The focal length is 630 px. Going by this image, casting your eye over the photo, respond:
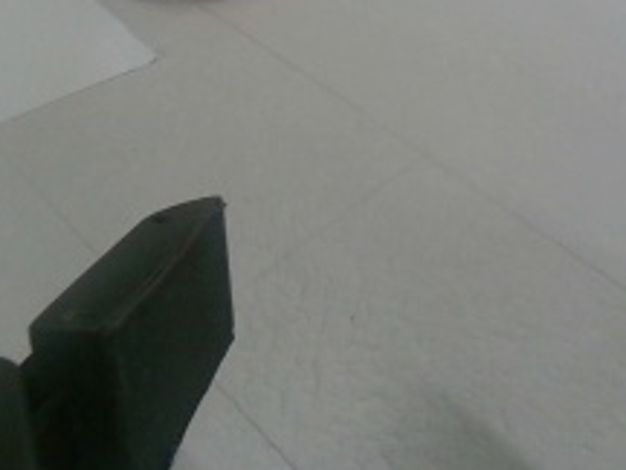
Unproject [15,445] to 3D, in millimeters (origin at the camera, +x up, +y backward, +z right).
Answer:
(-18, -58, -25)

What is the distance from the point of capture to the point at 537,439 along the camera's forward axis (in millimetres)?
136

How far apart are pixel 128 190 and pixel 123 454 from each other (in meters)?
0.13

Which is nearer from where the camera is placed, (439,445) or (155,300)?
(155,300)

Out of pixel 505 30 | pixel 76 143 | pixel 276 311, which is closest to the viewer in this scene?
pixel 276 311

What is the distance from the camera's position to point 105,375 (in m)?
0.07

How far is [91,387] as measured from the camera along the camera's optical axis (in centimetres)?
6.9

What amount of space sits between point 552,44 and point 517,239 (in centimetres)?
10.2

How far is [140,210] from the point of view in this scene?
0.601ft

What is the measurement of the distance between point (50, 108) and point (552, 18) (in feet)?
0.62

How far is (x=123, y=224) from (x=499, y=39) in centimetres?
15.3

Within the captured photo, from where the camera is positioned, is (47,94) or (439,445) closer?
(439,445)

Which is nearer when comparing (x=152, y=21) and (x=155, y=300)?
(x=155, y=300)

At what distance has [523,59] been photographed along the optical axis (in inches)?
8.89

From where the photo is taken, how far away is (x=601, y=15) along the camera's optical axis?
0.24 m

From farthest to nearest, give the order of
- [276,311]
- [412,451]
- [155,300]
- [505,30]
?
1. [505,30]
2. [276,311]
3. [412,451]
4. [155,300]

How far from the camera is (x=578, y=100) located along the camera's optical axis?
21.0cm

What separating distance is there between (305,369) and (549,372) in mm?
58

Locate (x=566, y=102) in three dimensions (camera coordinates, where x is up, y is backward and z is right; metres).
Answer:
(0.046, -0.209, 0.089)

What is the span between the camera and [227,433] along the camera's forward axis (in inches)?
5.58

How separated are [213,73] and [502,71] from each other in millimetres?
104

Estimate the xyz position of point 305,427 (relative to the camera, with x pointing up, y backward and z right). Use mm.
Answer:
(-42, -141, -1)

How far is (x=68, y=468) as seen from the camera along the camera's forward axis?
7.2 cm
